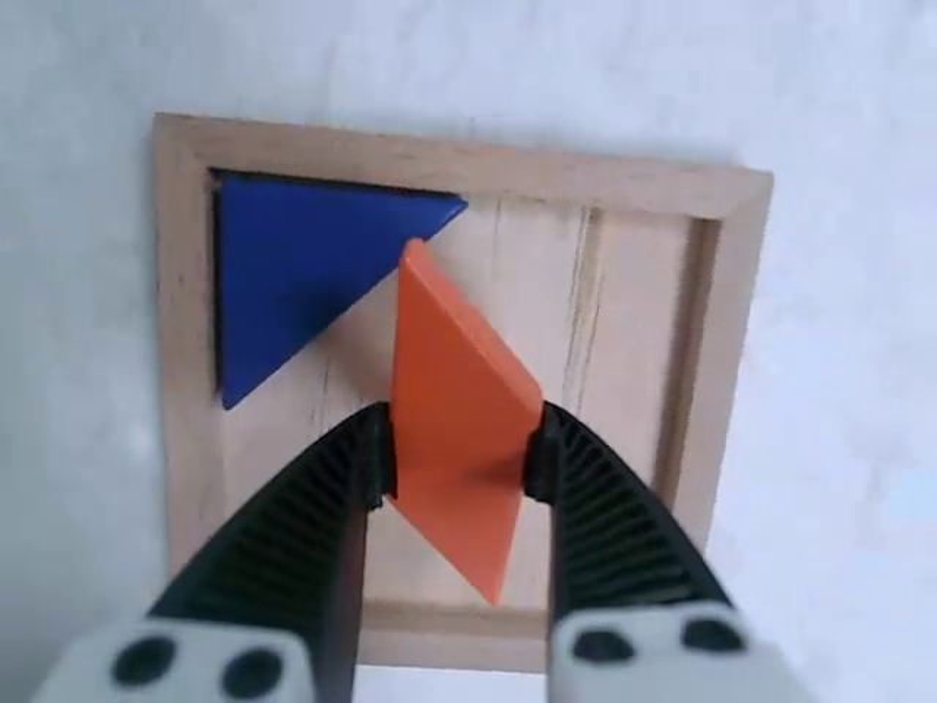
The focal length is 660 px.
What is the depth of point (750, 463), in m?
0.155
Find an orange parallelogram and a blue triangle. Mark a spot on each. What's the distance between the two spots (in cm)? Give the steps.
Orange parallelogram: at (447, 368), depth ≈ 11.7 cm
Blue triangle: at (295, 264), depth ≈ 13.4 cm
Offset in the image plane ≈ 3.8 cm
Depth offset = 13.4 − 11.7 = 1.7 cm
Total distance = √(offset in the image plane² + depth offset²) = √(3.8² + 1.7²) = 4.2 cm
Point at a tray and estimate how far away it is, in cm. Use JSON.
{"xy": [725, 368], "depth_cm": 14.5}
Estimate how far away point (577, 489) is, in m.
0.105
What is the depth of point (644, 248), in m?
0.141
